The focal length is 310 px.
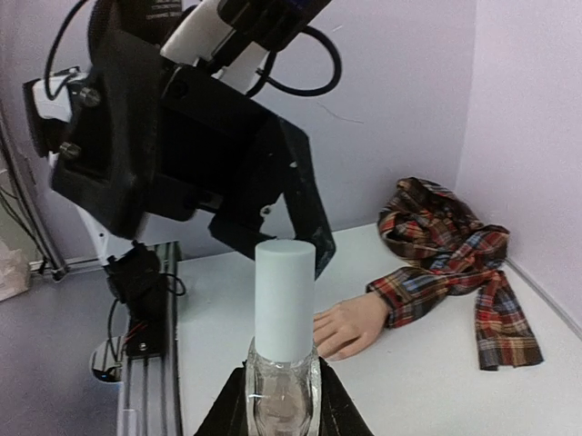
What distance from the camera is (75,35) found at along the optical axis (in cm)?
40.9

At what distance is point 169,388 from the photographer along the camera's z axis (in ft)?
1.305

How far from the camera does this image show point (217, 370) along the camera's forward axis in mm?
440

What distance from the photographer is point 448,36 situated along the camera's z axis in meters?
0.572

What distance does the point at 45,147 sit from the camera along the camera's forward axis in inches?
13.84

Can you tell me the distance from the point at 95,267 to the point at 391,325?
640 mm

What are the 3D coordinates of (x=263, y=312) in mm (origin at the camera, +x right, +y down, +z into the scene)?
(-6, 25, 79)

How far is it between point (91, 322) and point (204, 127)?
1.806 ft

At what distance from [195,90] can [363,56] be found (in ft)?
1.819

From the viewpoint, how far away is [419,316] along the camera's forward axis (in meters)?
0.498

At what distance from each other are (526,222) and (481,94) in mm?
326

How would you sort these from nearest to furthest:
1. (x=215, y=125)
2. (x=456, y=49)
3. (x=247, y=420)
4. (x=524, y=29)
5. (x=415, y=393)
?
(x=247, y=420) < (x=215, y=125) < (x=415, y=393) < (x=524, y=29) < (x=456, y=49)

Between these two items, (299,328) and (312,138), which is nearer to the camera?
(299,328)

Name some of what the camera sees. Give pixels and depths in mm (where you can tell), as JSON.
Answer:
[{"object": "plaid shirt", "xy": [446, 245], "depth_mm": 590}, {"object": "white cap", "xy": [285, 295], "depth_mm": 76}, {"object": "small clear bottle", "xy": [282, 395]}]

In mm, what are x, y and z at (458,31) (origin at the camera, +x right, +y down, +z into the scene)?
(411, -441, 568)

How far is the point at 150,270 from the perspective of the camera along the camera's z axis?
17.87 inches

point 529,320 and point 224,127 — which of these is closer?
point 224,127

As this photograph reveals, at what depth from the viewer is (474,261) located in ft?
1.761
